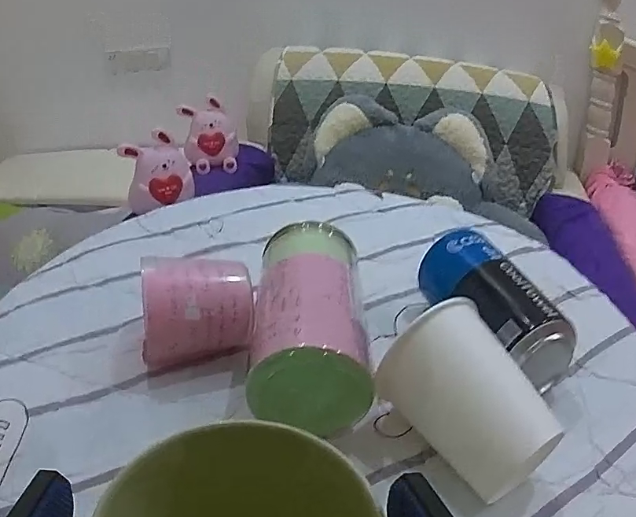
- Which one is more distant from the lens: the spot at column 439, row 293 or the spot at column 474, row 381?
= spot at column 439, row 293
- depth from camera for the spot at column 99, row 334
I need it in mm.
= 317
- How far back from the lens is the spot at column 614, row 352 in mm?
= 318
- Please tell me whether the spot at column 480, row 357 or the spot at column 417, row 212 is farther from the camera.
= spot at column 417, row 212
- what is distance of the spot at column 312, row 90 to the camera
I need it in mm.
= 1085
